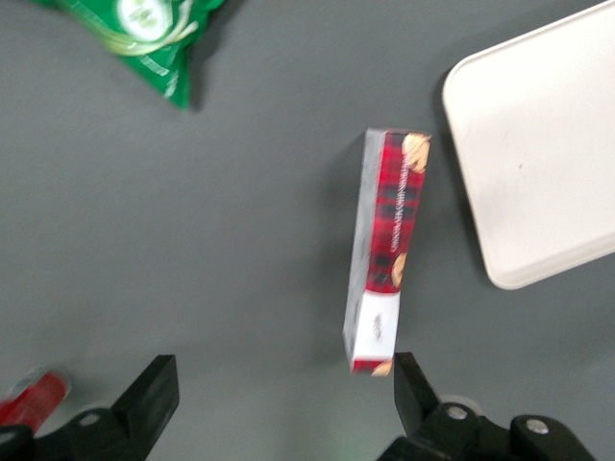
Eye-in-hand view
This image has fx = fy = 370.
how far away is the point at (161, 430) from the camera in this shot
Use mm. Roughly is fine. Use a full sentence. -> The z-distance from the camera to the point at (161, 430) is 132 millimetres.
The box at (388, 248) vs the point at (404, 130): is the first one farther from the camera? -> No
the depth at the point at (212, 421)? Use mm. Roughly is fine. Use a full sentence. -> From the viewpoint of this photo, the point at (212, 421) is 473 millimetres away.
